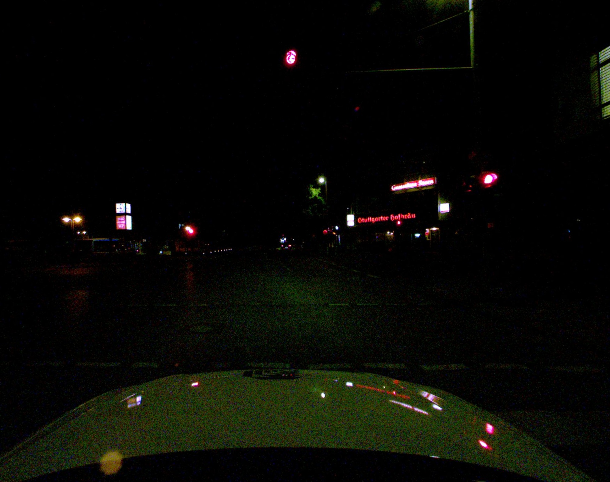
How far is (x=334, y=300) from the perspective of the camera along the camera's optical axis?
29.1ft

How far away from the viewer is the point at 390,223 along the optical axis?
38148 millimetres

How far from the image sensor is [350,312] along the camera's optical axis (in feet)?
24.7

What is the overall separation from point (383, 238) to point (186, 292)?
33700mm

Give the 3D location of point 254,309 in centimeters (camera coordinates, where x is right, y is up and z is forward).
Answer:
(-114, -151, 756)

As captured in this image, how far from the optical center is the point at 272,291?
10.4 metres

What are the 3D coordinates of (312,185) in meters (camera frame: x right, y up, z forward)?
(0.69, 6.05, 38.20)

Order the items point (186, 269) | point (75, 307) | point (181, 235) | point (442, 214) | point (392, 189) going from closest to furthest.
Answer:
point (75, 307), point (186, 269), point (442, 214), point (392, 189), point (181, 235)

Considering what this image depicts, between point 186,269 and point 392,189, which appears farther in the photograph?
point 392,189

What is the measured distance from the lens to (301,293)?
395 inches

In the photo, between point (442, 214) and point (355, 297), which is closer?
point (355, 297)

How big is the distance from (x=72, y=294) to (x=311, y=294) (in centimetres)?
760

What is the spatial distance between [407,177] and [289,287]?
28728mm

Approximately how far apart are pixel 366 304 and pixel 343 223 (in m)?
42.8

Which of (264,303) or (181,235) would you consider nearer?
(264,303)

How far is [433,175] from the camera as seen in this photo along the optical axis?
35.0 m

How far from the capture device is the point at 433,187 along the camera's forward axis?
114ft

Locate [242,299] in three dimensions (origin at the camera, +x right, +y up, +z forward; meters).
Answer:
(-1.66, -1.53, 8.98)

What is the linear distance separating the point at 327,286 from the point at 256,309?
178 inches

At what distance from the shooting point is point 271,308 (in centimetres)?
778

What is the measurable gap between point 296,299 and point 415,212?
97.7ft

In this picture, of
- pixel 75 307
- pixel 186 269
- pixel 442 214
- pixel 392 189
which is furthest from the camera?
pixel 392 189

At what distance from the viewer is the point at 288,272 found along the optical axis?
57.0 feet
